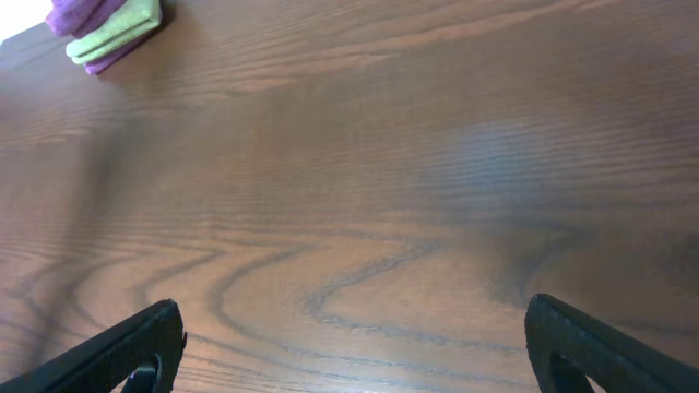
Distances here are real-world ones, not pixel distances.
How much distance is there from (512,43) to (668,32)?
0.10m

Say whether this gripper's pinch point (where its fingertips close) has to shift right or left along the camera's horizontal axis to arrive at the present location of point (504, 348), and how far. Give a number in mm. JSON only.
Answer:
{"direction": "right", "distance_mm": 94}

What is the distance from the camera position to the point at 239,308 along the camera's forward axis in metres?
0.29

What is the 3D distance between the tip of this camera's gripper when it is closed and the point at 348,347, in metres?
0.17

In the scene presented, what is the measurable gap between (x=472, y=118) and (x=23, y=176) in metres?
0.63

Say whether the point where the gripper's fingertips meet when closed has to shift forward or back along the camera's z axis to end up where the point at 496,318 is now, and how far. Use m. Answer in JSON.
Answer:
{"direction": "forward", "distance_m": 0.122}

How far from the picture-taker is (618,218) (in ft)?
0.69

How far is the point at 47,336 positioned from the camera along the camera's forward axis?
0.37 meters

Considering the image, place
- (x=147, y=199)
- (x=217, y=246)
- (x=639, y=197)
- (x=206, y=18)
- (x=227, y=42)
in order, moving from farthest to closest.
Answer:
(x=206, y=18), (x=227, y=42), (x=147, y=199), (x=217, y=246), (x=639, y=197)

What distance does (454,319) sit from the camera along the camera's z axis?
0.739 ft

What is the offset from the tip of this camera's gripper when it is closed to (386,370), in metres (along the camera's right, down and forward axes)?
(0.026, 0.080, 0.135)

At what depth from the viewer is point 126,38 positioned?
1.667ft

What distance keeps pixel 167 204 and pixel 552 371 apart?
1.242 ft

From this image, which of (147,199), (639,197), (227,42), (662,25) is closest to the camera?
(639,197)

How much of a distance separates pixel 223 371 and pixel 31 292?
30.7 centimetres

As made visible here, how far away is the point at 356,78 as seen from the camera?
0.34 meters

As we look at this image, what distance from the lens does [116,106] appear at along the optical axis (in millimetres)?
494

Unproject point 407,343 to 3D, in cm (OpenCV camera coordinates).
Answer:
(4.0, 9.7, 23.1)

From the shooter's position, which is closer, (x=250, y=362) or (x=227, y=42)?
(x=250, y=362)

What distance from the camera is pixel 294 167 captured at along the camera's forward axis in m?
0.32

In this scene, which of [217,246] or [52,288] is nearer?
[217,246]

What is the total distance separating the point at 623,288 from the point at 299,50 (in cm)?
34.6

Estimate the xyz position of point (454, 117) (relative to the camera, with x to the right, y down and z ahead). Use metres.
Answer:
(0.086, -0.061, 0.279)

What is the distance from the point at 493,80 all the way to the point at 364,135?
0.11 m

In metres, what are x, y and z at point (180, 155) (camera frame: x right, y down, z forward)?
(-0.186, -0.044, 0.396)

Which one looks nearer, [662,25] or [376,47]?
[662,25]

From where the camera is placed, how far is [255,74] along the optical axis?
1.303 feet
